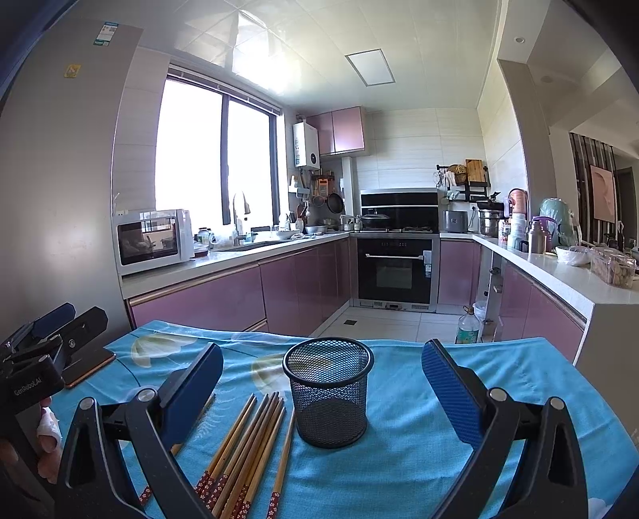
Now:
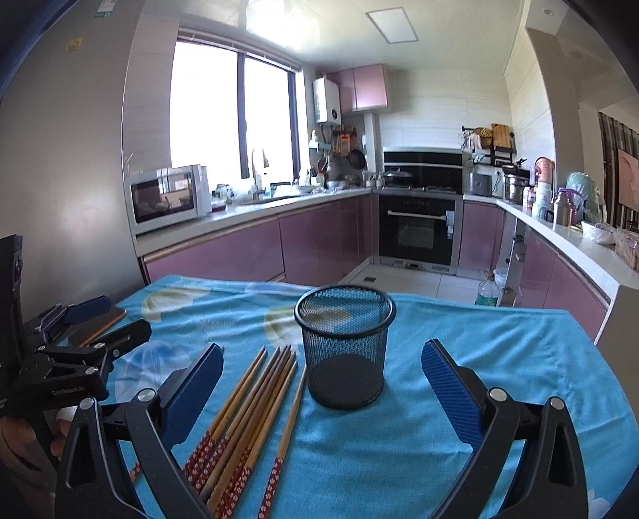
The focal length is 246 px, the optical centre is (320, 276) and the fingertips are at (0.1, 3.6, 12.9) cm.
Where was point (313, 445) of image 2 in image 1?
[305, 480]
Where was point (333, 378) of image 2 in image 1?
[320, 420]
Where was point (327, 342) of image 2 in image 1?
[313, 390]
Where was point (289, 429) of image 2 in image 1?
[283, 467]
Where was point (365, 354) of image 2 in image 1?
[348, 398]
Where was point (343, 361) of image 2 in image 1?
[328, 404]
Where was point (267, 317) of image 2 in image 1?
[254, 365]
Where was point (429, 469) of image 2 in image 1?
[414, 494]
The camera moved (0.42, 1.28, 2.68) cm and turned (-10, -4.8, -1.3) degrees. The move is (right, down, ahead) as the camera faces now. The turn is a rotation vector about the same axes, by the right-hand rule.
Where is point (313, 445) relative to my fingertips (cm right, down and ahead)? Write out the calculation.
Same point in image 1: (305, 480)
Lens distortion: too large to triangulate
Depth by eye ≈ 17.7 cm
Right of the camera ≈ -0.6 cm
Down from the camera ≈ 14.7 cm
Offset = (right, down, depth) - fingertips = (-0.6, 14.7, 17.7) - (0.1, 3.6, 12.9) = (-0.7, 11.1, 4.8) cm
Between the fingers? no
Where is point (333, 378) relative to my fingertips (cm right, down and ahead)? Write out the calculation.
Same point in image 1: (320, 420)
Lens distortion: too large to triangulate
Depth by eye ≈ 20.4 cm
Right of the camera ≈ 1.2 cm
Down from the camera ≈ 9.0 cm
Offset = (right, down, depth) - fingertips = (1.2, 9.0, 20.4) - (0.1, 3.6, 12.9) = (1.1, 5.4, 7.5) cm
Between the fingers? no
